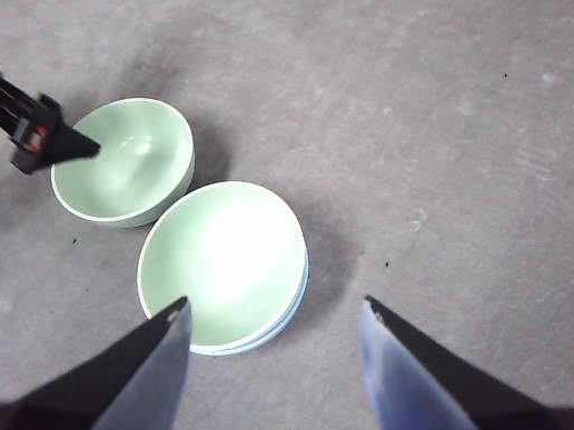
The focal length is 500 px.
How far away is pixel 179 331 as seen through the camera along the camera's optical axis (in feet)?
0.388

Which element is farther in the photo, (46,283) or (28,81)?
(28,81)

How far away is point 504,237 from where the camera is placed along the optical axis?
1.419 feet

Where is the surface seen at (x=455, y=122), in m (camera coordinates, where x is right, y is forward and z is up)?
(0.164, 0.493, 0.090)

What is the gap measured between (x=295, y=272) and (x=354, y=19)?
33.6cm

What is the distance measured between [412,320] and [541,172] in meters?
0.182

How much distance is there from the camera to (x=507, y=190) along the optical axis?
0.452m

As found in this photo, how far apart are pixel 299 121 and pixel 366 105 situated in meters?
0.071

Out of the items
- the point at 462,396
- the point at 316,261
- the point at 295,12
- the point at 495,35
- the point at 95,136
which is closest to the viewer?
the point at 462,396

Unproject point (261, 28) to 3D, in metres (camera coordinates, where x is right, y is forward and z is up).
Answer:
(-0.030, 0.593, 0.221)

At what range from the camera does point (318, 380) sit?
40.0cm

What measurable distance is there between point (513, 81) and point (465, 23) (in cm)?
9.3

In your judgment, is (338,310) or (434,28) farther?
(434,28)

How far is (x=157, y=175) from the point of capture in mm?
506

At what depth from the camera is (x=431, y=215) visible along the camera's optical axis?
451mm

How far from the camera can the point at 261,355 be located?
0.415m

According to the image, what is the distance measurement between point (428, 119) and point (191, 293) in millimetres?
284

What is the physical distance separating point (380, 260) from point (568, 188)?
0.577ft

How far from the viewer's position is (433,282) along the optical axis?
16.66 inches

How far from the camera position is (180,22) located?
616 mm

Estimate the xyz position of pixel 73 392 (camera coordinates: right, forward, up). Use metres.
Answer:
(-0.035, 0.081, -0.029)

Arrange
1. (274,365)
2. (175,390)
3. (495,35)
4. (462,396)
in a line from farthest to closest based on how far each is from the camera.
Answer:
(495,35), (274,365), (175,390), (462,396)

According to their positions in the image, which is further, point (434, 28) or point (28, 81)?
point (28, 81)
